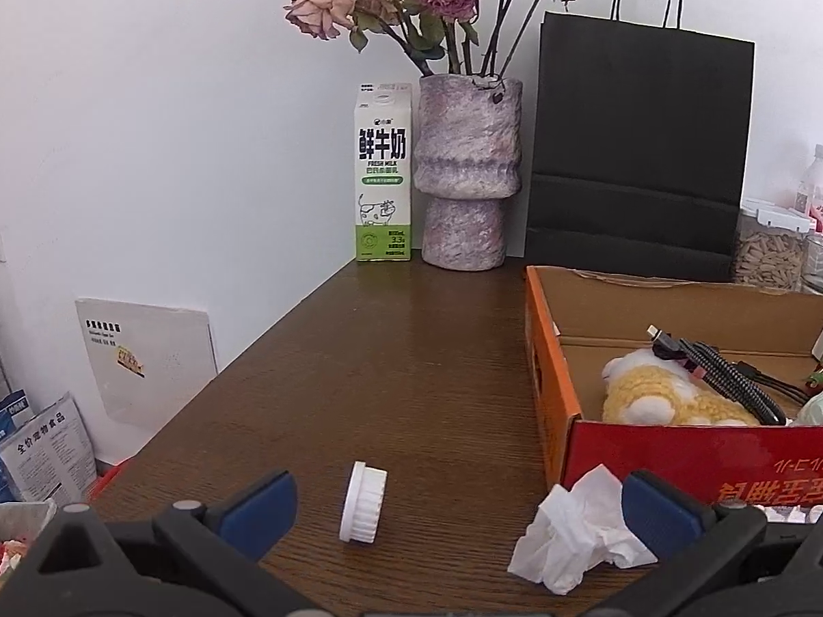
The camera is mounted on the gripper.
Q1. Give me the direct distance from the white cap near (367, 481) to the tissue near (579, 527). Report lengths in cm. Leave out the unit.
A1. 10.2

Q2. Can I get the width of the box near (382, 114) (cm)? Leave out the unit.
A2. 7.0

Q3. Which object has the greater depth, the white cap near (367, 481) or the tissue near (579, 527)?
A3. white cap

